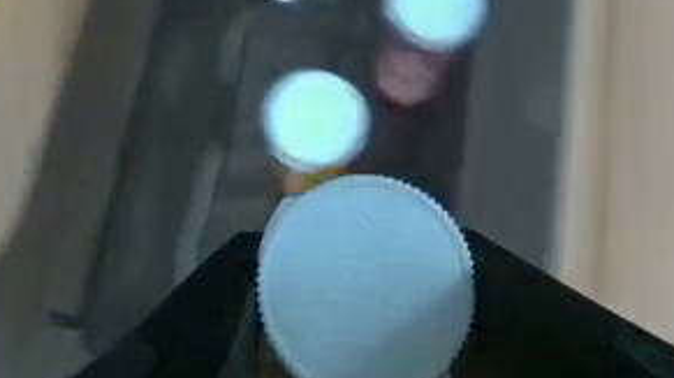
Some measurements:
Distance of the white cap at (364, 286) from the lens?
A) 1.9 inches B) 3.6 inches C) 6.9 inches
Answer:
B
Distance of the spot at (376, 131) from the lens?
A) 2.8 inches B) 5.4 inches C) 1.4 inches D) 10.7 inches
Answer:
D
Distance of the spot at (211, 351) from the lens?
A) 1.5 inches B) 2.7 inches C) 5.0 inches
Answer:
B
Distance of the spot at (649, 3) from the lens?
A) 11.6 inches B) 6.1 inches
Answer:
A
